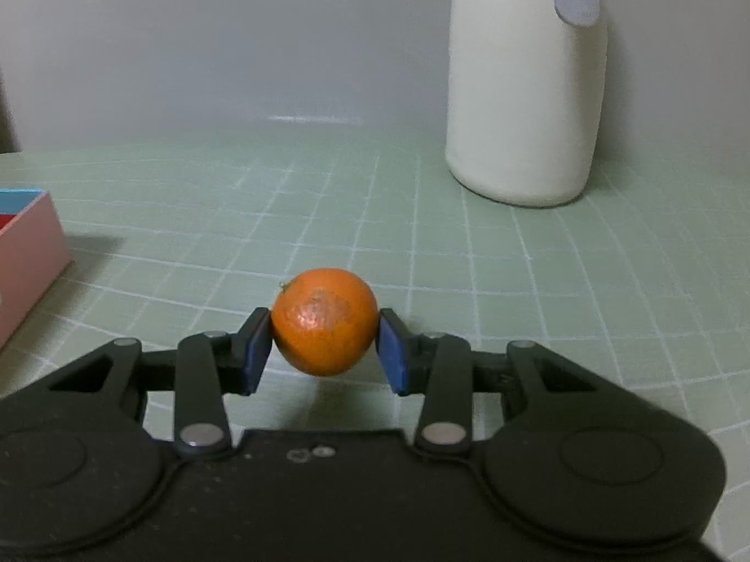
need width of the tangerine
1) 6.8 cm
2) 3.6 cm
2
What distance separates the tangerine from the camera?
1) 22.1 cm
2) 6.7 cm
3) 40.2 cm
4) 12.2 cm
4
